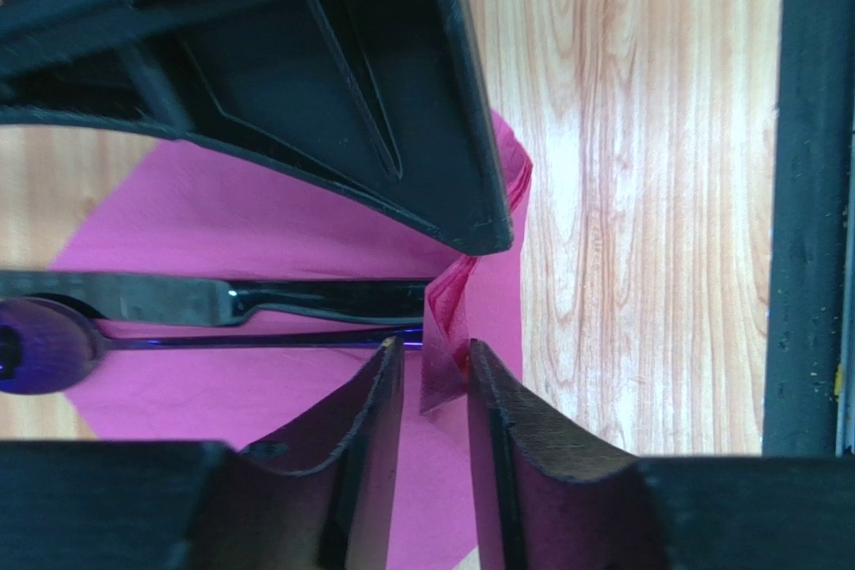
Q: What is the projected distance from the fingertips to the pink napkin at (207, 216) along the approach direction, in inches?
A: 2.6 in
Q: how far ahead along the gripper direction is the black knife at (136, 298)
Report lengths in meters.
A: 0.044 m
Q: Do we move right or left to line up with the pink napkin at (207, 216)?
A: Left
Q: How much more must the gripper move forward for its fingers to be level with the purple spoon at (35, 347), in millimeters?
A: 21 mm
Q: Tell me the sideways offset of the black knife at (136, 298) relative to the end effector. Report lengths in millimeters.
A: 118 mm left
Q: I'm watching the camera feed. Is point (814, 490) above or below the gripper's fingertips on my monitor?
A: Below
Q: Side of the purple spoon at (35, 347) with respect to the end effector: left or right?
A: Left
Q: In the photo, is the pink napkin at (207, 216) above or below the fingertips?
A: Above
